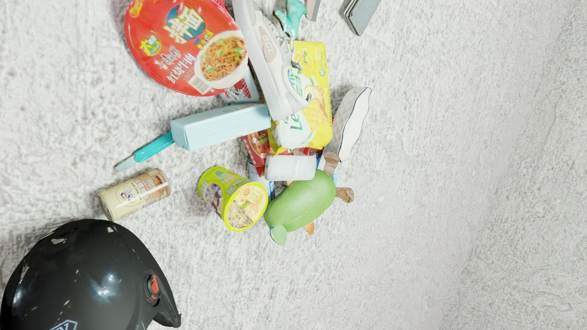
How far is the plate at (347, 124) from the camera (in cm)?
109.3
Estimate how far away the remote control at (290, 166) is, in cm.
90.8
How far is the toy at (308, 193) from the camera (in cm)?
100.6
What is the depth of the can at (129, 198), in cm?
75.6
